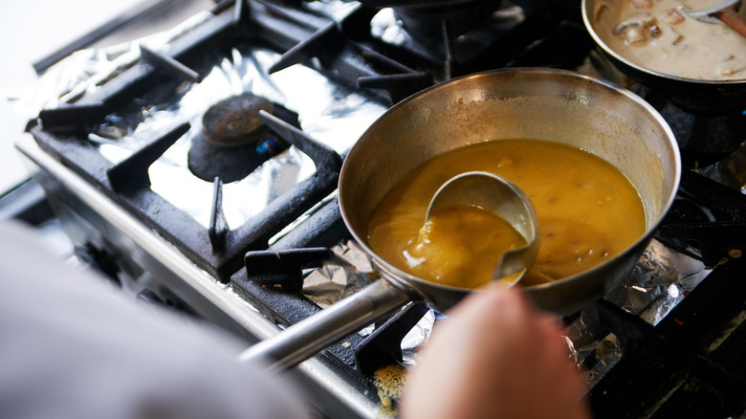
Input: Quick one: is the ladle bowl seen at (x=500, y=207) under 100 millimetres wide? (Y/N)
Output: Y
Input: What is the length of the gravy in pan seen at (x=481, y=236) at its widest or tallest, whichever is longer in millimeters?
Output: about 212 millimetres
